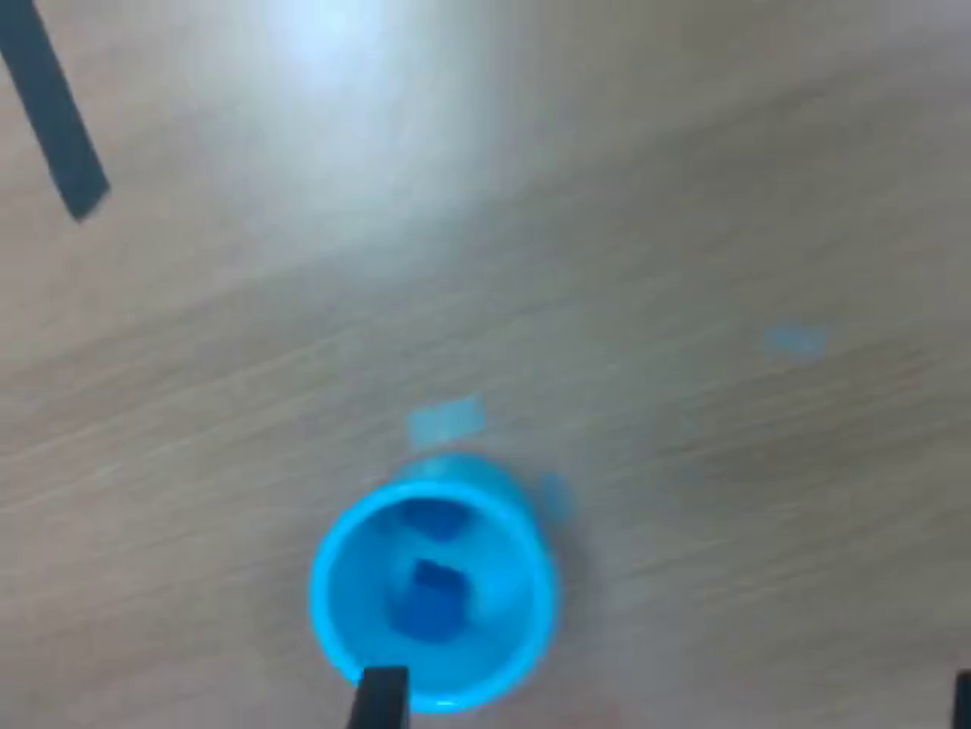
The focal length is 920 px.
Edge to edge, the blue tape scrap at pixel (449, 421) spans two centimetres.
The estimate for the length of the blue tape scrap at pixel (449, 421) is four centimetres.
